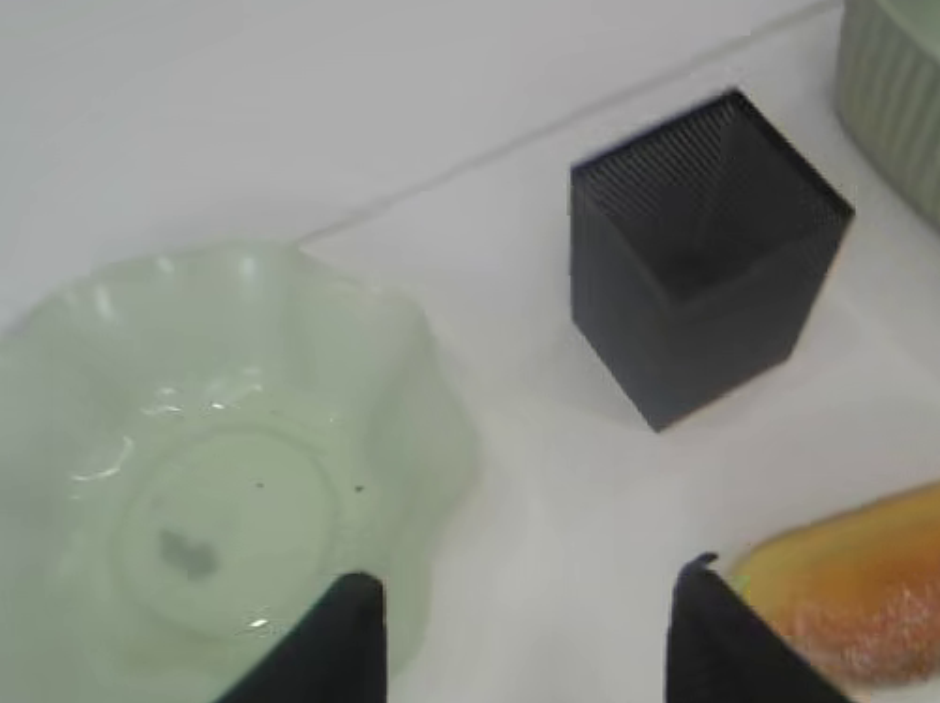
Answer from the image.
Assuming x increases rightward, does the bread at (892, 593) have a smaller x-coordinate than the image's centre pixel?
no
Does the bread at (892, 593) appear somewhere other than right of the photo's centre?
no
